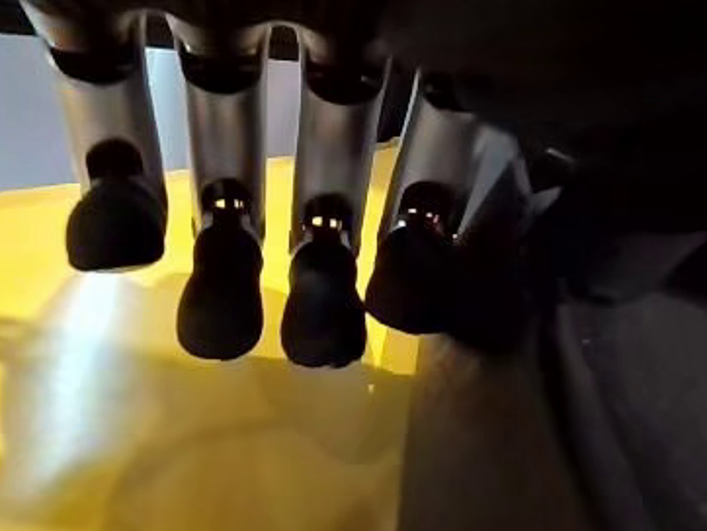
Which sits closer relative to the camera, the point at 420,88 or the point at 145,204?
the point at 420,88

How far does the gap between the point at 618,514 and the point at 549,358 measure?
0.083 feet

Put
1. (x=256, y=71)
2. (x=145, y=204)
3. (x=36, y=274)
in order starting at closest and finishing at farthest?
(x=256, y=71) → (x=145, y=204) → (x=36, y=274)

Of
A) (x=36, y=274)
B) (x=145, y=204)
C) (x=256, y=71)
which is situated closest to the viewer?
(x=256, y=71)

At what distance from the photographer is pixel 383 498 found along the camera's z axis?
0.113m

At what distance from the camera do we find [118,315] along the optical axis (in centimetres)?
14.6

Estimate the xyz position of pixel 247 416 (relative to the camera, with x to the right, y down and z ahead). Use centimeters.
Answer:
(-2.2, 3.1, 12.3)

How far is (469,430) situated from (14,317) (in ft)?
0.435

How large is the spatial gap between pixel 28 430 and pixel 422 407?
76mm

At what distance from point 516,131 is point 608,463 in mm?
54

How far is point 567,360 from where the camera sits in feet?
0.325

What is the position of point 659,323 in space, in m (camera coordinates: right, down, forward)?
(0.063, 0.013, 0.137)

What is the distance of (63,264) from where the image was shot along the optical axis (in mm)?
194

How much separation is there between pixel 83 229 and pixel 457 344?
2.69 inches

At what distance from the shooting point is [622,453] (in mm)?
97

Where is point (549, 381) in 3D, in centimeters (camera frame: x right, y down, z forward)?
(3.0, 1.8, 9.8)

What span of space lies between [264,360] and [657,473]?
0.083 m

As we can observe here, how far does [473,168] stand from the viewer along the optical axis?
9.4cm

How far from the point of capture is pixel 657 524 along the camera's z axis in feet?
0.301

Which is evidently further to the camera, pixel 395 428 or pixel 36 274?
pixel 36 274

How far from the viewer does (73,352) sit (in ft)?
0.411

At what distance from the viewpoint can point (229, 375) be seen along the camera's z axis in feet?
0.435
